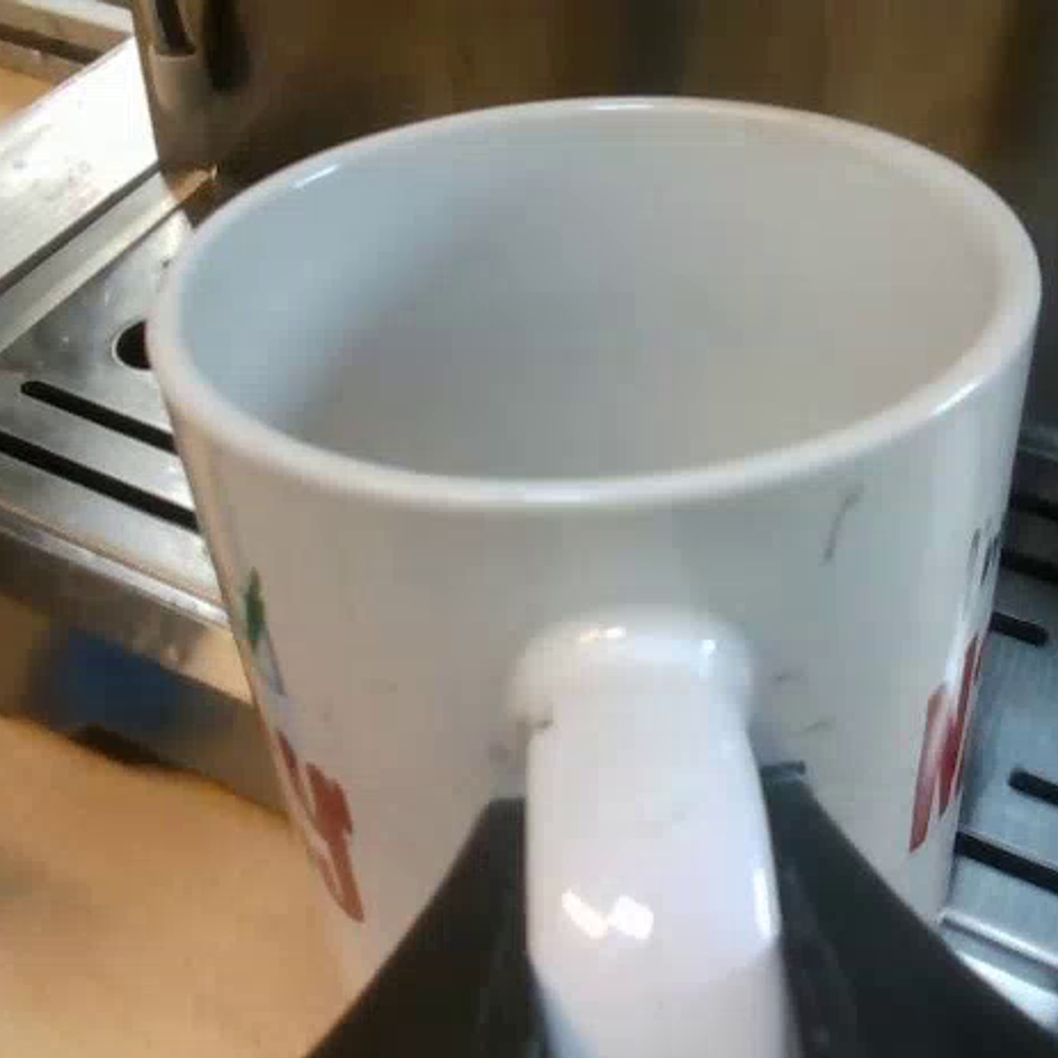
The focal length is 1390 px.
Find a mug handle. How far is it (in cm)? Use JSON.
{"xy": [652, 878], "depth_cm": 8.9}
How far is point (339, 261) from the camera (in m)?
0.16
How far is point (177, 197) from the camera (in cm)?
35.4
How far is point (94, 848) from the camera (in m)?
0.29
